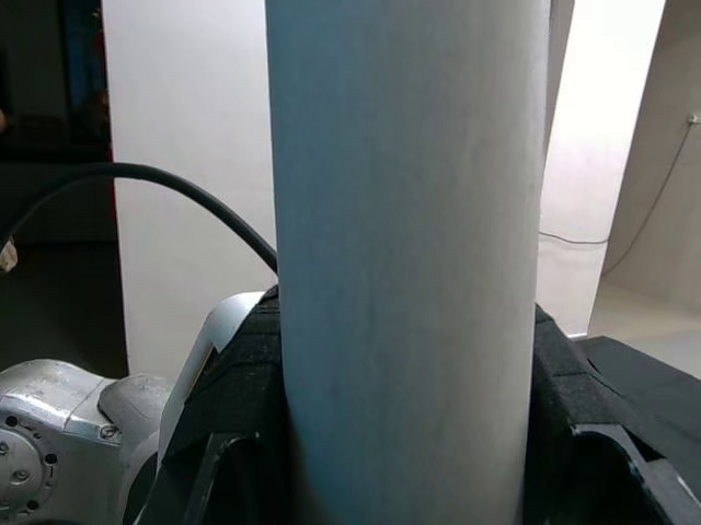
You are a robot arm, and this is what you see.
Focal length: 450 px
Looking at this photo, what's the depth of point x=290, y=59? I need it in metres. About 0.058 m.
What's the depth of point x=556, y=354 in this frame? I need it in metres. About 0.069 m.
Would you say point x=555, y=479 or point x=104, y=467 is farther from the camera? Point x=104, y=467.
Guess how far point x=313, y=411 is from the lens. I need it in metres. About 0.060 m.
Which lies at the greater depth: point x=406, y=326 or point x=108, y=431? Point x=108, y=431.
